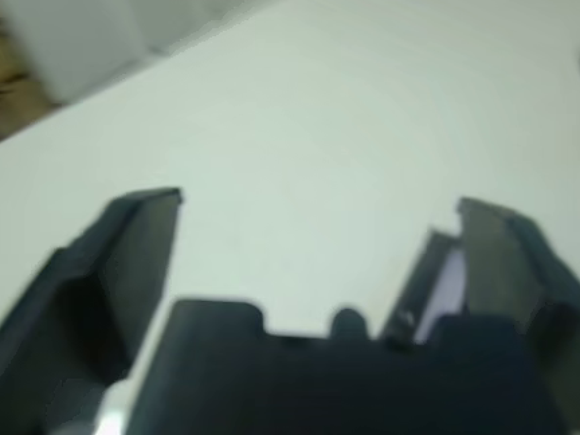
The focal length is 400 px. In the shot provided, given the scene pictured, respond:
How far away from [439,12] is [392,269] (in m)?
0.522

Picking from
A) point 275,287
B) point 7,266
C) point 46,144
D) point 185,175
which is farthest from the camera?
point 46,144

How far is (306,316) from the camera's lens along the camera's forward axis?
22.7cm

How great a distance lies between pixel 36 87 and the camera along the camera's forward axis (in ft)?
7.410

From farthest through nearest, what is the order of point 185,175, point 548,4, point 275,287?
point 548,4, point 185,175, point 275,287

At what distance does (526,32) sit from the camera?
1.605ft

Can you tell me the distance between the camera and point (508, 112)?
35.6 centimetres

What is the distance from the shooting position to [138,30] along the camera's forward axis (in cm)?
238.0

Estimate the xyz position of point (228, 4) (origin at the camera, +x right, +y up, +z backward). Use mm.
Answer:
(-360, 1266, -2445)

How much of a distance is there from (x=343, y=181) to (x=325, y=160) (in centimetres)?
3.7

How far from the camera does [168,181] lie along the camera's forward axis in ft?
1.206

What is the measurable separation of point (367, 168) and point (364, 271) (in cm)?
11.5

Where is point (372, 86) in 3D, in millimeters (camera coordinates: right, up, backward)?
(93, 147, -445)

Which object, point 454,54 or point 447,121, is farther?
point 454,54

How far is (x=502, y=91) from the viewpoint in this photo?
38.6cm

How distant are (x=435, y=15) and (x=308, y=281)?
0.528 meters

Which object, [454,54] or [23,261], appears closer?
[23,261]

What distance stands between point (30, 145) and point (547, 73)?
22.53 inches

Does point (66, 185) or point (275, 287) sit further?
point (66, 185)

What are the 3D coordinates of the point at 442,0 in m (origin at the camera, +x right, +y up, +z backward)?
(0.248, 0.353, -0.643)

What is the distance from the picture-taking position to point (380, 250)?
256 mm

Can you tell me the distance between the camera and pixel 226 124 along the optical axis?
1.430 ft

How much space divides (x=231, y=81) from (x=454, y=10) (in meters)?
0.364
